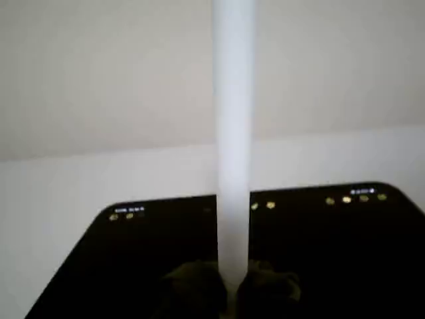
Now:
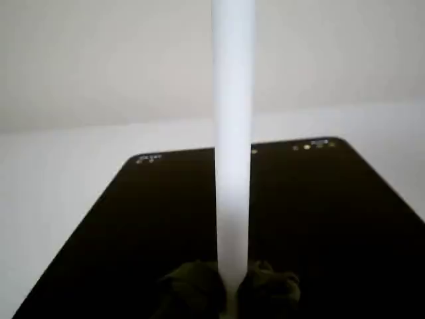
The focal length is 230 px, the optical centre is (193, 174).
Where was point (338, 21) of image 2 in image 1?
[365, 29]
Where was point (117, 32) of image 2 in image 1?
[96, 46]
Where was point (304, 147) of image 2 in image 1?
[342, 199]
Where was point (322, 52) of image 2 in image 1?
[346, 66]
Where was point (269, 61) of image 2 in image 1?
[280, 77]
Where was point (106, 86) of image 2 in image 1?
[85, 109]
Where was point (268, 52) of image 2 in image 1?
[279, 66]
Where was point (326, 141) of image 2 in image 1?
[372, 189]
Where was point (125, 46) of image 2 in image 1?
[105, 62]
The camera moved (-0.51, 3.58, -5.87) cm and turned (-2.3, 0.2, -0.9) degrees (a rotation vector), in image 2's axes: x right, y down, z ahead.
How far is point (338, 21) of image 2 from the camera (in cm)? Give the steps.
In image 1: (365, 29)
Lens distortion: small
With the camera's turn undone = (365, 29) rotated by (2.3, -0.2, 0.9) degrees = (371, 19)
Shift in x = 371 - 338 = 33 px
Pixels from centre = 371 - 193 = 178 px
Depth = (focal length × move right - pixels from centre × move ahead) / shift = (230 × (-0.51) - 178 × (-5.87)) / 33 = (-117.3 - (-1044.86)) / 33 = 927.56 / 33 = 28.1 cm
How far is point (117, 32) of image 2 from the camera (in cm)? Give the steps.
In image 1: (96, 46)
Lens distortion: small
With the camera's turn undone = (96, 46) rotated by (2.3, -0.2, 0.9) degrees = (95, 32)
Shift in x = 95 - 117 = -22 px
Pixels from centre = 95 - 193 = -98 px
Depth = (focal length × move right - pixels from centre × move ahead) / shift = (230 × (-0.51) - (-98) × (-5.87)) / (-22) = (-117.3 - 575.26) / (-22) = -692.56 / (-22) = 31.5 cm
